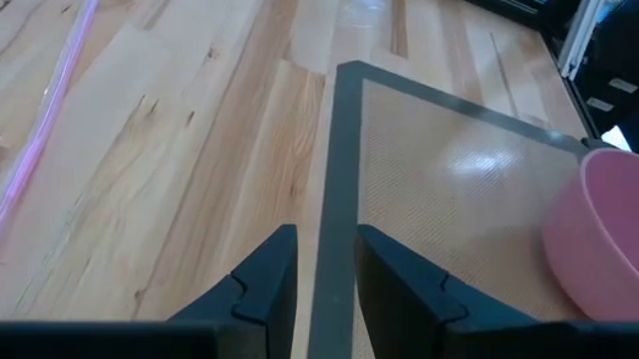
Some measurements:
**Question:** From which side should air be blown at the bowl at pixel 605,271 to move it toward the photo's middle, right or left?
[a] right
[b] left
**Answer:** a

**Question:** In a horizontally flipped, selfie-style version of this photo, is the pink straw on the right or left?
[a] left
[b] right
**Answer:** b

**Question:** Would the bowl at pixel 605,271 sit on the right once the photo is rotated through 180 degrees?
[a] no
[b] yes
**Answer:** a

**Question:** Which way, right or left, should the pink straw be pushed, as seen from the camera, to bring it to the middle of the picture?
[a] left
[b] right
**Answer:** b

